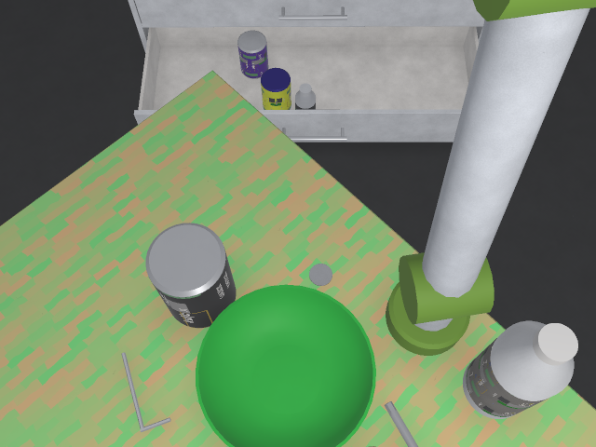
farther one between the coin @ x=320, y=275 and the spot at x=439, y=19	The spot at x=439, y=19
closer one (the hex key @ x=135, y=400, the bottle @ x=521, y=369)	The bottle
camera range to the can @ x=191, y=273	574 mm
far object the spot at x=190, y=301 vs the spot at x=248, y=16	The spot at x=248, y=16
